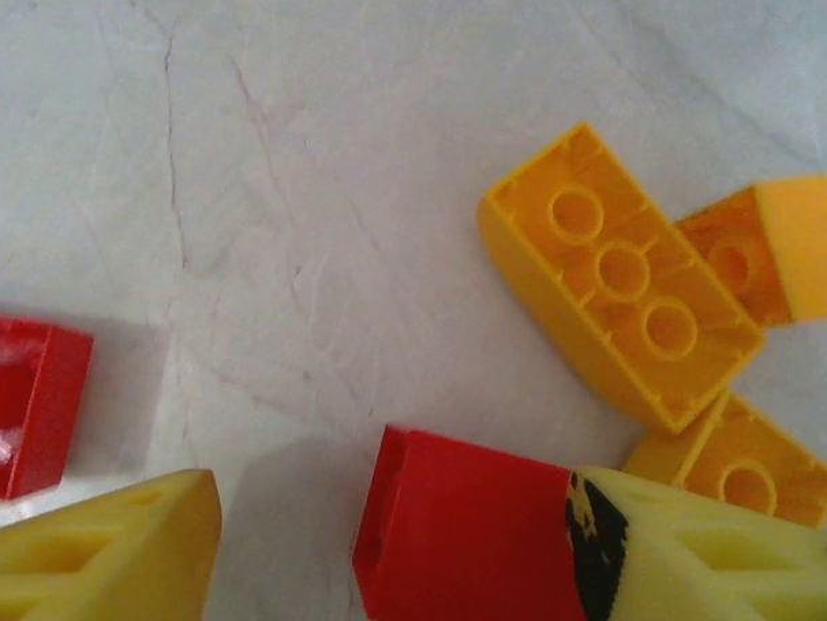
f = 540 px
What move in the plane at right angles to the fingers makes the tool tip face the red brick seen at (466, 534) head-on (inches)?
0.5 to the right, 0.1 down
